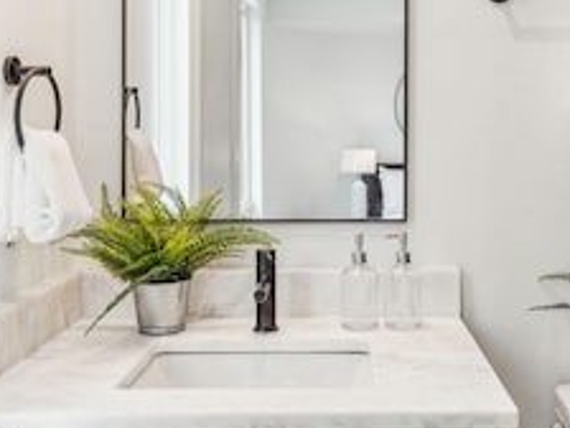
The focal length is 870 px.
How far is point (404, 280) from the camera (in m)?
1.764
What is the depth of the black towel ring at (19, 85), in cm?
149.5
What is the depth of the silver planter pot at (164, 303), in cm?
165.1
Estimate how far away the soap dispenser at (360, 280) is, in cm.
174.9
